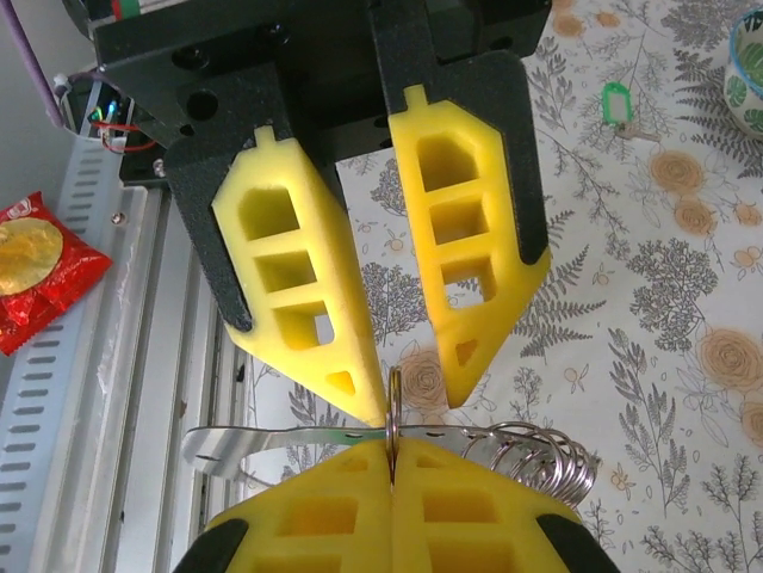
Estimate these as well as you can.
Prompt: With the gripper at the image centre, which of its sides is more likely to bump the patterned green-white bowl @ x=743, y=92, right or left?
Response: right

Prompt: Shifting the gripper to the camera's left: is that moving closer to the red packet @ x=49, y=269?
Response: yes

